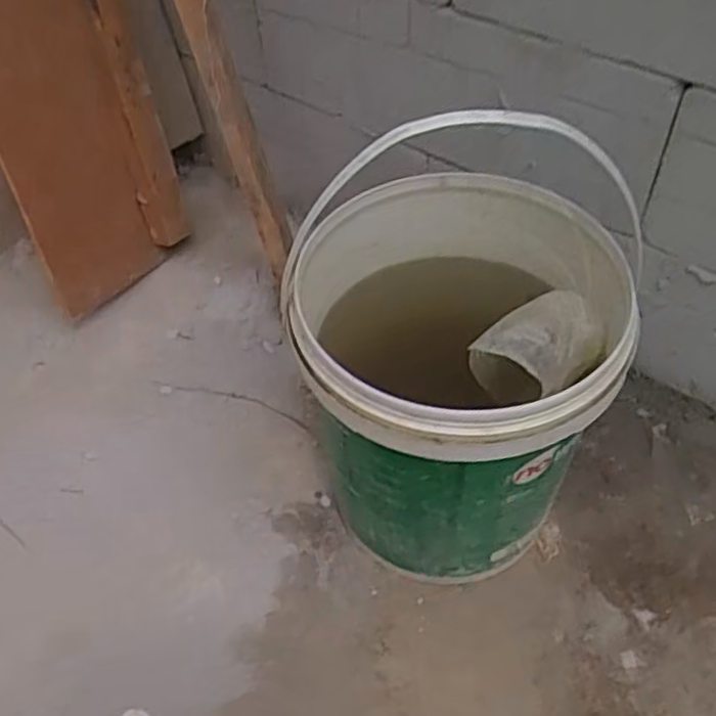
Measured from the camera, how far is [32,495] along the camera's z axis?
3.159ft

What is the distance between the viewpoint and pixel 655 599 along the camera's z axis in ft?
2.726

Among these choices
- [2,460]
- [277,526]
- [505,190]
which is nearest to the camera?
[505,190]

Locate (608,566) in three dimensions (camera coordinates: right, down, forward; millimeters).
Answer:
(290, 241, 855)

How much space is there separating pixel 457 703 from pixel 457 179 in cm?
54.4

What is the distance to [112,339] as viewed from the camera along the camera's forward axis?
1125mm

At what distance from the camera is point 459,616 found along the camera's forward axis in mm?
830

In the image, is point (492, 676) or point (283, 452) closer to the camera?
point (492, 676)

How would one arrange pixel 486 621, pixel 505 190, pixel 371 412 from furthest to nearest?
pixel 486 621
pixel 505 190
pixel 371 412

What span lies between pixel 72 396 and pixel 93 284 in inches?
8.15

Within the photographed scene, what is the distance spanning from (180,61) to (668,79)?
2.576ft

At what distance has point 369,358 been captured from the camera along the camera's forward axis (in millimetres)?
777

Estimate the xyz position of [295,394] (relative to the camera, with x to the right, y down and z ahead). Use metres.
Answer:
(-0.087, 0.050, 1.020)

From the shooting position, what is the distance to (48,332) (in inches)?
44.96

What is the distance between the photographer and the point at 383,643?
31.97 inches

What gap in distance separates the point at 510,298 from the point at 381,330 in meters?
0.138

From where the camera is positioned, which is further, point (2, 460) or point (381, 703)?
point (2, 460)

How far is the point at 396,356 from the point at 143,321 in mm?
515

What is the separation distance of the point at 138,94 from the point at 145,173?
0.361ft

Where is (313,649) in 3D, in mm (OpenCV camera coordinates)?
(-49, 321, 814)

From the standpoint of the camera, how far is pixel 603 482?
917mm

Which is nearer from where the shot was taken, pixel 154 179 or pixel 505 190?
pixel 505 190

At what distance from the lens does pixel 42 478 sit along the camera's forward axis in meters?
0.978
